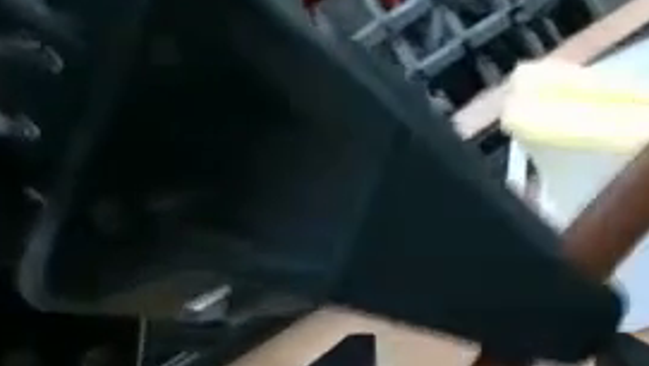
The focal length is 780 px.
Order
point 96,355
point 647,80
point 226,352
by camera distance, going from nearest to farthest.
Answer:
point 96,355
point 647,80
point 226,352

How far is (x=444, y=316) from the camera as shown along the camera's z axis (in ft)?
0.349

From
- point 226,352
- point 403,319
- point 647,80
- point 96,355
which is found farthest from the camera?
point 226,352

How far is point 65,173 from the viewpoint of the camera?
0.114 m

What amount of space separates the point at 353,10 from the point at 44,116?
6.297 ft

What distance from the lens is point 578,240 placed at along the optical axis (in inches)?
3.99

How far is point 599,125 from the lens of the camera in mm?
376

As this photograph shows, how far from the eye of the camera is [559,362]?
0.337 feet

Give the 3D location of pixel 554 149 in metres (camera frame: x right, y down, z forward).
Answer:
(0.118, -0.017, 0.386)

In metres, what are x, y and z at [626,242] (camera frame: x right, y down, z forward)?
(0.040, 0.008, 0.099)

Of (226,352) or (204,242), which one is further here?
(226,352)

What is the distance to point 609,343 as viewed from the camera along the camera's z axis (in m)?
0.099

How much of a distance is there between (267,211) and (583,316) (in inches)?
1.92

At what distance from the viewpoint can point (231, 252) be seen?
11.8cm

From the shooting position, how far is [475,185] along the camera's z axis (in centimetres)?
10.5

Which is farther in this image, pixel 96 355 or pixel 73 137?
pixel 96 355

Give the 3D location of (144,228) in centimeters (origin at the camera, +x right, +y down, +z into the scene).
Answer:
(-2.7, 0.7, 12.1)

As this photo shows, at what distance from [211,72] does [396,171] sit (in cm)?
3.2

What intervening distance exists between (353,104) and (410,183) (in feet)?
0.047

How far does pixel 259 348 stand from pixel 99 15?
0.472 metres

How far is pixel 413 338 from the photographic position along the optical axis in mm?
460

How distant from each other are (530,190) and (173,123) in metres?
0.302

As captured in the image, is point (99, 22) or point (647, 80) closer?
point (99, 22)
